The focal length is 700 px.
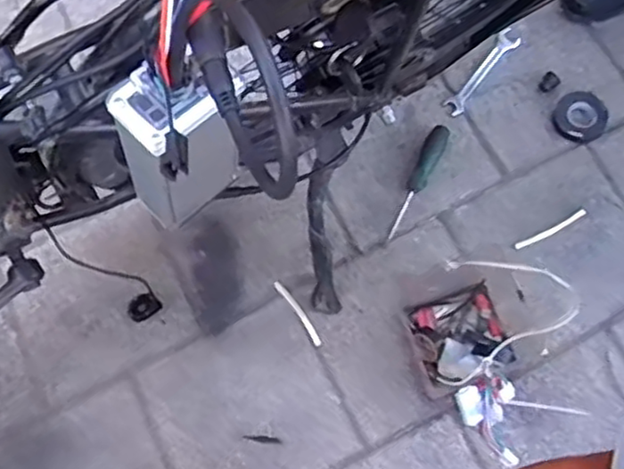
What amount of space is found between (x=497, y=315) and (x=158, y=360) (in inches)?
18.98

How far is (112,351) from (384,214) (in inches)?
17.30

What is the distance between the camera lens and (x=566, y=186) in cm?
102.2

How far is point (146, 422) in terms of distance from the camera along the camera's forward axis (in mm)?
985

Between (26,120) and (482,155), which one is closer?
(26,120)

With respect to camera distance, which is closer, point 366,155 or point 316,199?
point 316,199

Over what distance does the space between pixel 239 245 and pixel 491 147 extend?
0.41 m

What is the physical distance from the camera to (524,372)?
94.3 centimetres

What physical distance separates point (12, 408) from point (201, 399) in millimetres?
267

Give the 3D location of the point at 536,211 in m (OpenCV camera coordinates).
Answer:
(0.331, -0.033, 1.019)

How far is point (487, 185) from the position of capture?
1.03 m

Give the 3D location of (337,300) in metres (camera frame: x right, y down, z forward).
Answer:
(0.037, 0.094, 1.000)

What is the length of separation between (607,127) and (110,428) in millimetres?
841

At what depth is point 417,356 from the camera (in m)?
0.96

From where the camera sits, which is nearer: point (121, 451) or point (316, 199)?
point (316, 199)

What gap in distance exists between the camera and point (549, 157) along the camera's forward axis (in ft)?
3.41

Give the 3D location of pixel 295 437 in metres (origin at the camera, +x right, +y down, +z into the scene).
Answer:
(-0.022, 0.277, 0.969)

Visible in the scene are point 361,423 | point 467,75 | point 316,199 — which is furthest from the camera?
point 467,75

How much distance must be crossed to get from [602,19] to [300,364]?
2.279ft

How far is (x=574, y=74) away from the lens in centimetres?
103.1

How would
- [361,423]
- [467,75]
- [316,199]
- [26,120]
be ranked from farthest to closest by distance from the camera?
[467,75] > [361,423] > [316,199] > [26,120]

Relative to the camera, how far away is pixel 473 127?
105.4cm

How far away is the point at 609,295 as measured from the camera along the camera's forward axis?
96.9 centimetres
